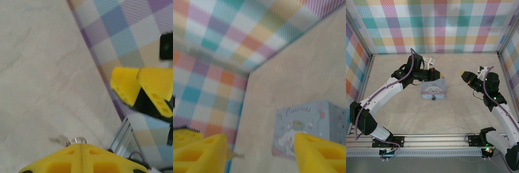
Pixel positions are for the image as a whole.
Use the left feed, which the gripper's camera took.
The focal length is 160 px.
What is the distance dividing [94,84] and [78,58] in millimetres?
115

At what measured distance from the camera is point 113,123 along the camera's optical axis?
65.2 centimetres

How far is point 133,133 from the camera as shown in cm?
76.4

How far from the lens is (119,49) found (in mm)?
664

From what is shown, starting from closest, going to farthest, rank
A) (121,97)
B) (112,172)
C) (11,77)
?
(112,172) → (121,97) → (11,77)

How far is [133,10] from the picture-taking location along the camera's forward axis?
588 millimetres

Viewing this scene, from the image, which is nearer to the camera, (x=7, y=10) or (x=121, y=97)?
(x=121, y=97)

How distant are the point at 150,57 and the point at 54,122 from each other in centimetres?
42.9

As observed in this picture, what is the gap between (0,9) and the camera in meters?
0.40

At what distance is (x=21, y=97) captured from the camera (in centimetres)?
37.6

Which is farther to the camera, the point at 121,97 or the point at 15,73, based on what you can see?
the point at 15,73

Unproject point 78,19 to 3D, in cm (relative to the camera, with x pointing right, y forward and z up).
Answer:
(-3.4, 70.4, 29.1)

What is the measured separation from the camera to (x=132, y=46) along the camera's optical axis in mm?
635

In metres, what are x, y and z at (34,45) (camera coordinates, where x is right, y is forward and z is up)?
(-0.145, 0.451, 0.114)

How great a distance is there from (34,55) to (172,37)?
0.34 m

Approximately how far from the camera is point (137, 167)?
0.06 m

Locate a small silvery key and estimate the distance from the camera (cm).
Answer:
(68, 139), 45.1 cm

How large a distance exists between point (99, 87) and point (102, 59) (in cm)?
14.4
